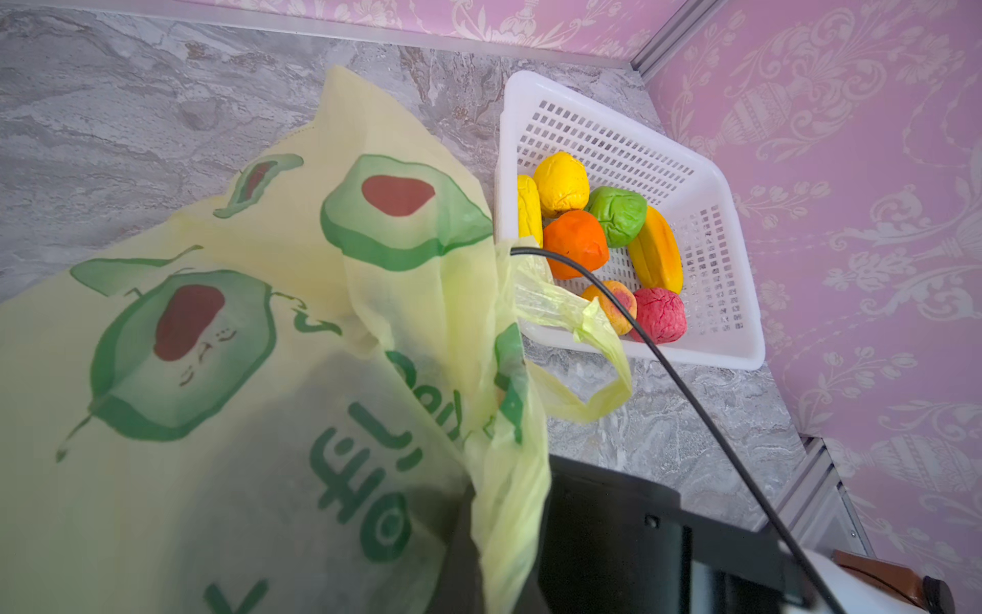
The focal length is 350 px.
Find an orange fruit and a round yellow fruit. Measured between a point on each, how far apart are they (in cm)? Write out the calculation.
Orange fruit: at (574, 237), depth ≈ 37.1 cm
Round yellow fruit: at (560, 173), depth ≈ 38.5 cm
Difference in the image plane ≈ 7.0 cm
Depth difference = 38.5 − 37.1 = 1.4 cm
Total distance = √(difference in the image plane² + depth difference²) = √(7.0² + 1.4²) = 7.1 cm
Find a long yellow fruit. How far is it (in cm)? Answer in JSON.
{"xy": [652, 250], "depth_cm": 45.9}
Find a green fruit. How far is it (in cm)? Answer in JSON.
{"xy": [619, 207], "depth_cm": 41.4}
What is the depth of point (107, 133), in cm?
27.1
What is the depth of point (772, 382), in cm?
58.3
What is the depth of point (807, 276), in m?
0.572
